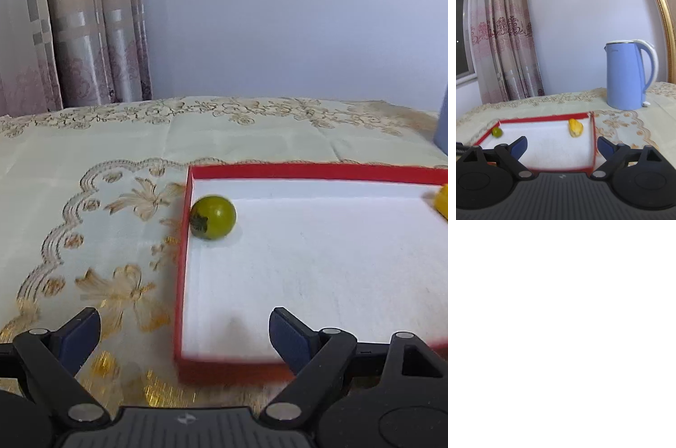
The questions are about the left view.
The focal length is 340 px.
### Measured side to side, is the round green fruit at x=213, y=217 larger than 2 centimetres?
yes

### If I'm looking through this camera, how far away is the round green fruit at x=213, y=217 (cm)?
25

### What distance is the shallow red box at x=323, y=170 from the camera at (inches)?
11

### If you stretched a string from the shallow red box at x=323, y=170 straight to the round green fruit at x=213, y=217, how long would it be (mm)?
125

